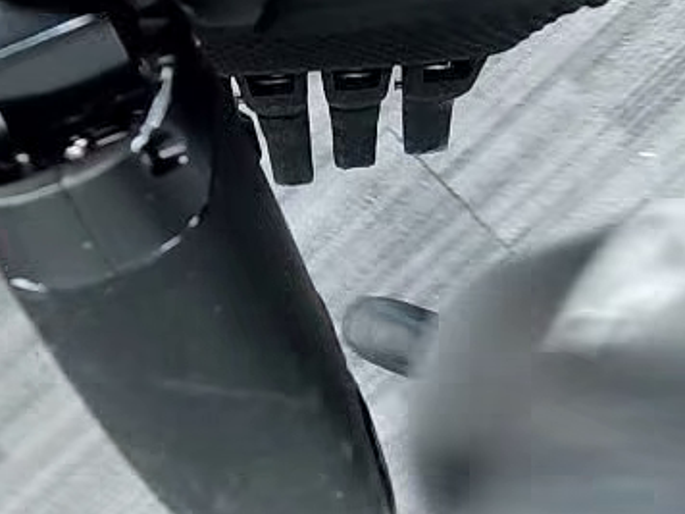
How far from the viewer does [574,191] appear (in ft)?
1.89

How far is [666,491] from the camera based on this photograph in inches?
5.52

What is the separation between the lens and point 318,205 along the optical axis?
587mm

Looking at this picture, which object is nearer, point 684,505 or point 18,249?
point 18,249

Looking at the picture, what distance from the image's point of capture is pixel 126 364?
64 mm

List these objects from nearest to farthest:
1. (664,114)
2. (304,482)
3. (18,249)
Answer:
(18,249)
(304,482)
(664,114)

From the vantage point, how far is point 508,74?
1.899ft

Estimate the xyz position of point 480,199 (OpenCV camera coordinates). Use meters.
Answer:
(0.130, -0.058, 0.579)

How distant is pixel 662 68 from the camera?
57.4 cm

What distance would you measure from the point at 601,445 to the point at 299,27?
13.2 centimetres

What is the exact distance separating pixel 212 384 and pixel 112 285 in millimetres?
17

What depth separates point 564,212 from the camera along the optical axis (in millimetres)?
575

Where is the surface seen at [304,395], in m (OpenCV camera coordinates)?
(-0.005, 0.017, 0.074)

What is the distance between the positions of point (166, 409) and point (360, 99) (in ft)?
0.28

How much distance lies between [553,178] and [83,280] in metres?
0.57

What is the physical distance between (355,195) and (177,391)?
20.69 inches

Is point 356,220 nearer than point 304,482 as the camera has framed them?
No

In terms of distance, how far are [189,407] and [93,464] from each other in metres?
0.60

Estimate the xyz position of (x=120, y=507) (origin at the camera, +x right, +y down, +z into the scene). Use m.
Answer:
(-0.225, 0.250, 0.590)

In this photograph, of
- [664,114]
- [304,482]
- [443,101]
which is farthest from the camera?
[664,114]

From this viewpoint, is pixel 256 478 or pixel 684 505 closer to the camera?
pixel 256 478

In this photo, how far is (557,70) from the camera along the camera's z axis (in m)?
0.58

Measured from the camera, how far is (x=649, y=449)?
0.15 metres
